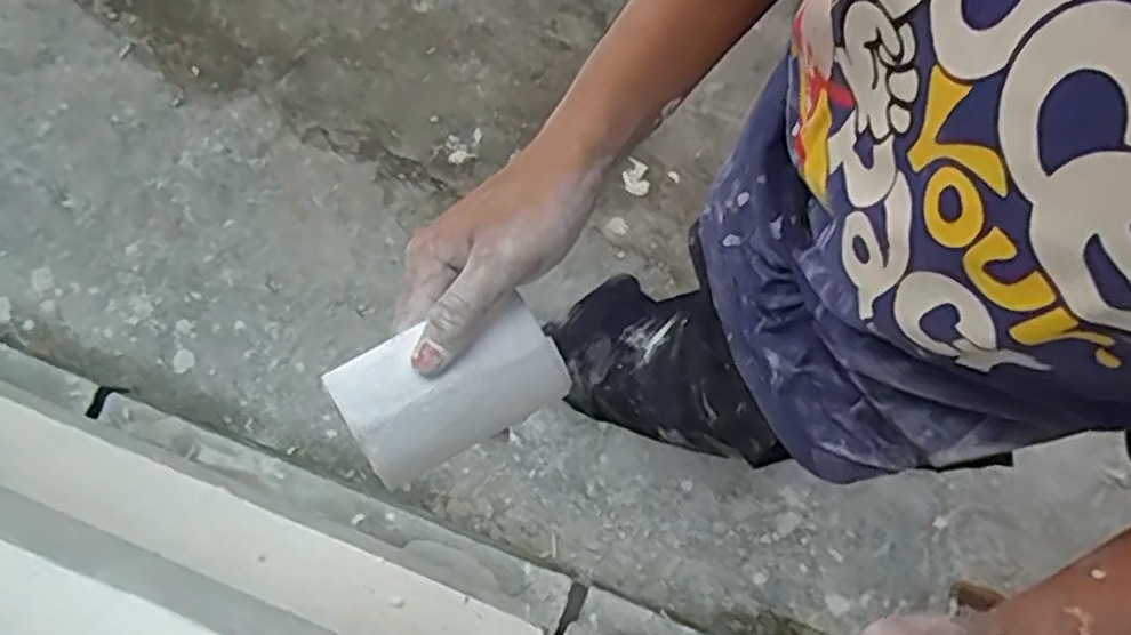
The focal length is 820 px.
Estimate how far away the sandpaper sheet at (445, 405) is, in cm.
39.7
